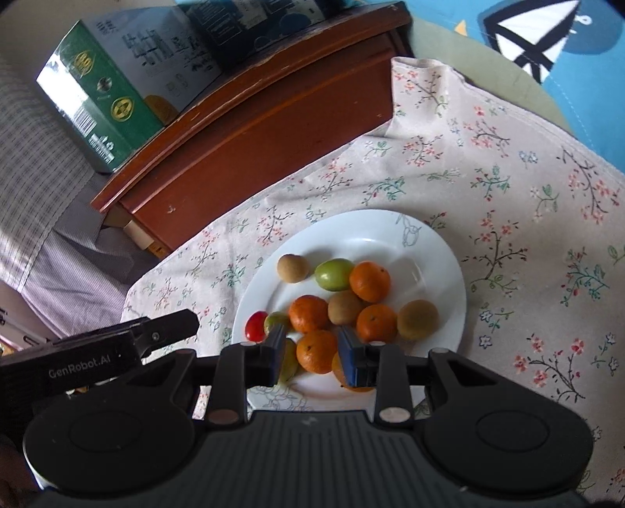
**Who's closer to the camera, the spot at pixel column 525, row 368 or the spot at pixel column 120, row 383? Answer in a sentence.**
Comparing the spot at pixel column 525, row 368 with the spot at pixel column 120, row 383, the nearer to the camera is the spot at pixel column 120, row 383.

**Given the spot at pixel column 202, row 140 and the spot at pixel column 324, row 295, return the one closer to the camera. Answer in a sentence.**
Looking at the spot at pixel column 202, row 140 and the spot at pixel column 324, row 295, what sits nearer the lens is the spot at pixel column 324, row 295.

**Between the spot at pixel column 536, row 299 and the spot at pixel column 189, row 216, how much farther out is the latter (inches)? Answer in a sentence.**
Taking the spot at pixel column 536, row 299 as the reference, the spot at pixel column 189, row 216 is farther away by 9.8 in.

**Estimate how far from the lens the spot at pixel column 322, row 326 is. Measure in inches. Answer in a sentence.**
Looking through the camera, the spot at pixel column 322, row 326 is about 8.7 in away.

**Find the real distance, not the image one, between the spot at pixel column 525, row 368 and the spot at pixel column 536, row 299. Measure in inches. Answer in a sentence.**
The actual distance between the spot at pixel column 525, row 368 and the spot at pixel column 536, row 299 is close to 2.0 in.

